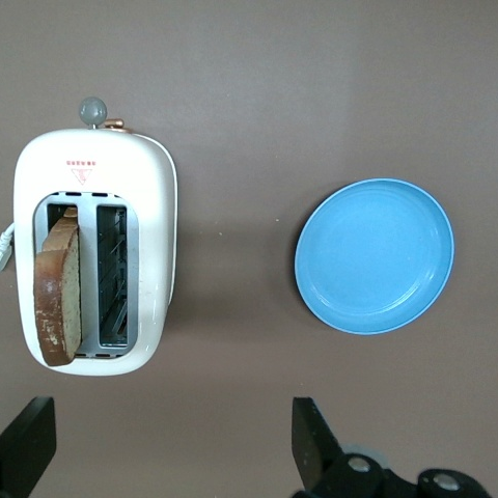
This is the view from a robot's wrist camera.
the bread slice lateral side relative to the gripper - Left.
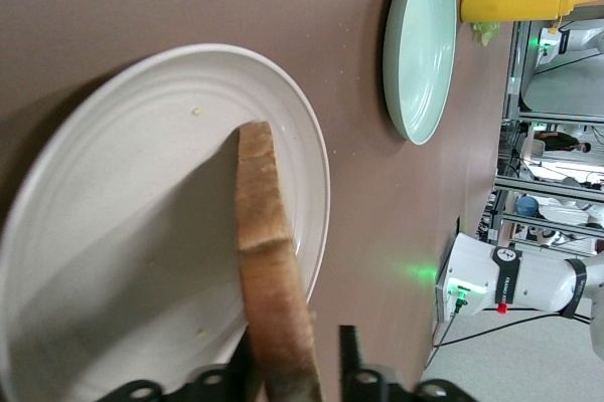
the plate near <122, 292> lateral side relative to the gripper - Left.
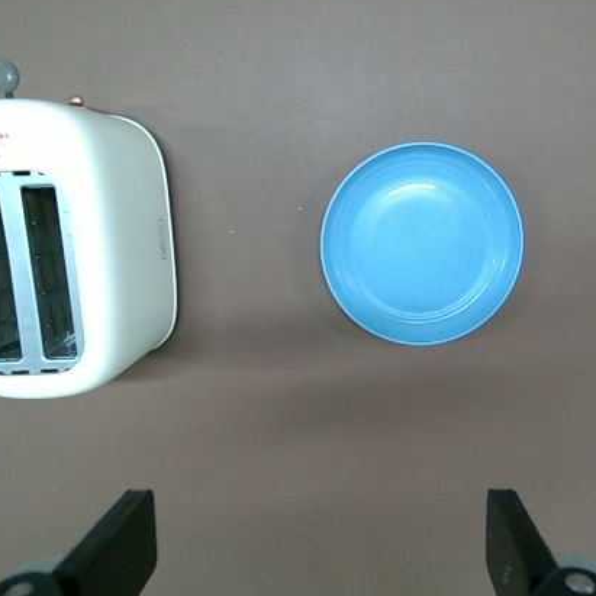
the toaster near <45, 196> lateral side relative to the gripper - Left.
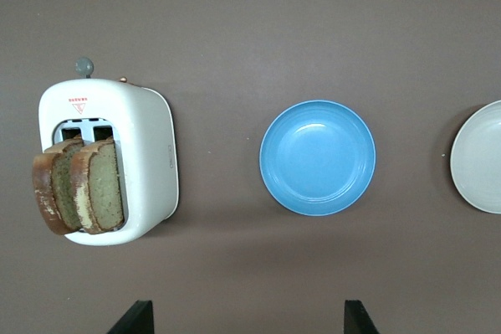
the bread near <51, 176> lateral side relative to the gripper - Left.
